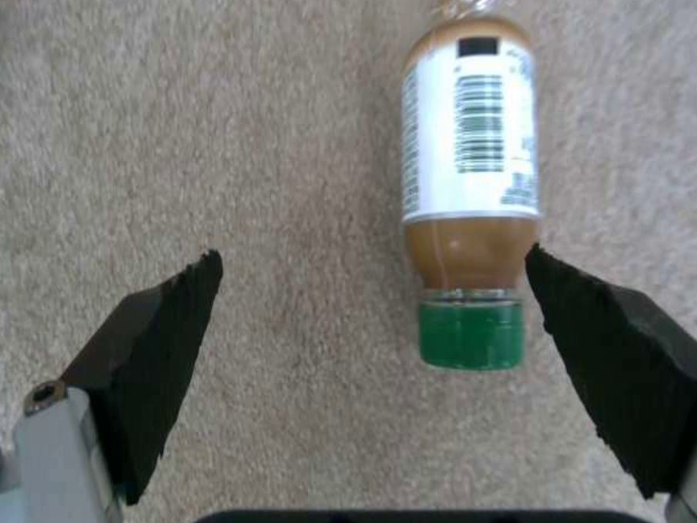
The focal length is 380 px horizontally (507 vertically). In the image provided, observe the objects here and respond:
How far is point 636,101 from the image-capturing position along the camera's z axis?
18.1 cm

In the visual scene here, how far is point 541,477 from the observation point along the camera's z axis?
0.565 ft

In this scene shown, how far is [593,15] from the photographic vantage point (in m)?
0.18

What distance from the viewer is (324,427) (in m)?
0.18

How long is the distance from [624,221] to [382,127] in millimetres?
120

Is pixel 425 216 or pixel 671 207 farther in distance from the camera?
pixel 671 207

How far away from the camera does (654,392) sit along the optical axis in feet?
0.25

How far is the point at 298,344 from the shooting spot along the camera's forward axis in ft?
0.59

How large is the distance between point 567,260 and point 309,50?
0.15 meters

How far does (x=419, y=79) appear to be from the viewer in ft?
0.46

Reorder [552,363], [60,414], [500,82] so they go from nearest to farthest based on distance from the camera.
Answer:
[60,414] < [500,82] < [552,363]

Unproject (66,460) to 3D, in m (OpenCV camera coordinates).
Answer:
(-0.046, 0.024, 0.061)

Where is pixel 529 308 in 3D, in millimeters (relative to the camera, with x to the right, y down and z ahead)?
(85, 17, 177)

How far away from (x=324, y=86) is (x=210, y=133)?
0.193ft

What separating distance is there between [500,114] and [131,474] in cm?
13.1

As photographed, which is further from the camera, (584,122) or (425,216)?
(584,122)

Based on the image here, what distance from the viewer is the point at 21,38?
0.622 feet

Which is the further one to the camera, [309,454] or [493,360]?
[309,454]

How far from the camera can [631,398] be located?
3.26 inches

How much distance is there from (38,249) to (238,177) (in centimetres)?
10.3

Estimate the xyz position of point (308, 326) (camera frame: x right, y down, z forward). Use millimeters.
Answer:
(-19, 23, 179)

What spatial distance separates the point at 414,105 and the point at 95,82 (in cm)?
16.1

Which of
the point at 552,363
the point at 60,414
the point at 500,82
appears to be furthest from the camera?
the point at 552,363
